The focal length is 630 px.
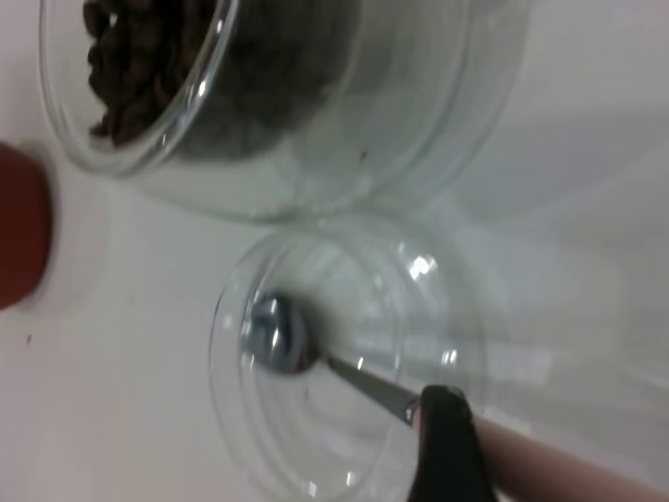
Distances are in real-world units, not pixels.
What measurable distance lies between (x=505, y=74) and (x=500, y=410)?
3.35 inches

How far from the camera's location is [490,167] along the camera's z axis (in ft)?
0.540

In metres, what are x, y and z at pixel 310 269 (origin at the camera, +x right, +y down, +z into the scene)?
(-0.006, 0.004, 0.207)

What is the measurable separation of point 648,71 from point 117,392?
0.790 feet

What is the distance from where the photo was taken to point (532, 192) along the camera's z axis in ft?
0.514

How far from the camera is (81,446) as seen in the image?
1.000 ft

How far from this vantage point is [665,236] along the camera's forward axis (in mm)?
137

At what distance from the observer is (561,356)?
0.151 m

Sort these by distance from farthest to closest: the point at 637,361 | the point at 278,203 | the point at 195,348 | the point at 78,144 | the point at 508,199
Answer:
the point at 78,144, the point at 195,348, the point at 278,203, the point at 508,199, the point at 637,361

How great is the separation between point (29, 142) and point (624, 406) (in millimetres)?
332

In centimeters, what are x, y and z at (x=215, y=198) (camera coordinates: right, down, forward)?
(-4.3, -2.2, 24.2)

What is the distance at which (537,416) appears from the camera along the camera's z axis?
0.154 metres

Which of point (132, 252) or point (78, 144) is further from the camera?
point (78, 144)

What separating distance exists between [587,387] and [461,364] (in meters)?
0.033

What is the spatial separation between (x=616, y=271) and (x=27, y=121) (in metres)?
0.329

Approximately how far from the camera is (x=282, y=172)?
216 millimetres

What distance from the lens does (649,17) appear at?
140 mm

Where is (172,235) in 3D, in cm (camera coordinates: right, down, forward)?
(-6.4, -0.9, 26.1)

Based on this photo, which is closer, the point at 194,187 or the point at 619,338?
the point at 619,338

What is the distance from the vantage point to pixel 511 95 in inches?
6.35

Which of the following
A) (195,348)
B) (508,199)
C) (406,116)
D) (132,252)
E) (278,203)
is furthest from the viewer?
(132,252)

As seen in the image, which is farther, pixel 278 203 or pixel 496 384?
pixel 278 203

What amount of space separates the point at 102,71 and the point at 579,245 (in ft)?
0.399
